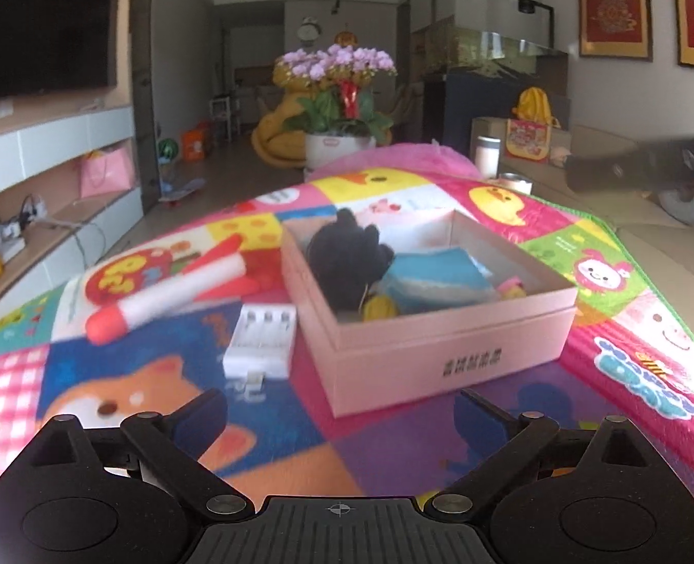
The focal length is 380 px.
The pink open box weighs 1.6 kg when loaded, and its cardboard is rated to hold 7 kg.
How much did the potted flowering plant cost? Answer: Can't tell from the photo.
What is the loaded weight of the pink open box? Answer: 1.6 kg.
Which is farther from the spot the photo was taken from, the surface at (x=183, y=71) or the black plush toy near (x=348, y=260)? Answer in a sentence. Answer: That would be the surface at (x=183, y=71).
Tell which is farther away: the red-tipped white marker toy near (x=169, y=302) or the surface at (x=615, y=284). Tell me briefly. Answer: Probably the surface at (x=615, y=284).
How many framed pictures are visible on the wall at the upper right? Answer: Two.
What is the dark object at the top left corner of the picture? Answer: It looks like a wall-mounted television screen.
